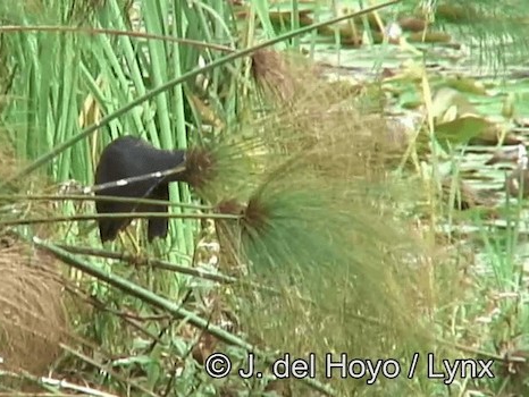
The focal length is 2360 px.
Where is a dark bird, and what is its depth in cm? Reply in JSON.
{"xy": [149, 188], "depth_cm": 386.6}
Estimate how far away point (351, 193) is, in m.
3.634
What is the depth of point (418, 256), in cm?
374.7
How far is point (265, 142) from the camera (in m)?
3.666
